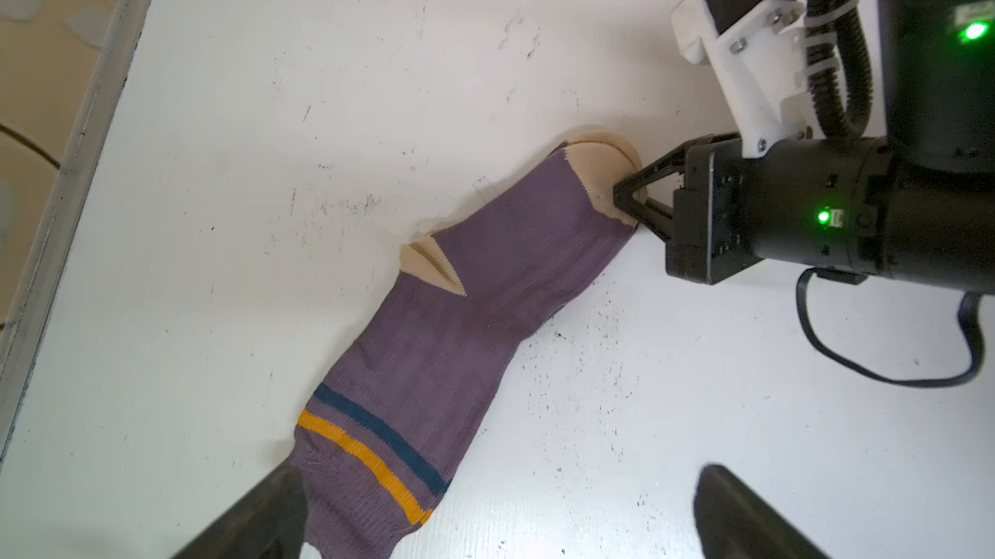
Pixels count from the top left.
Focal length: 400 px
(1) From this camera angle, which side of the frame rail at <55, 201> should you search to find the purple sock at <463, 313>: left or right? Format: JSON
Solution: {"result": "right"}
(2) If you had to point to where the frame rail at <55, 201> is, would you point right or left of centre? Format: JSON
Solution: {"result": "left"}
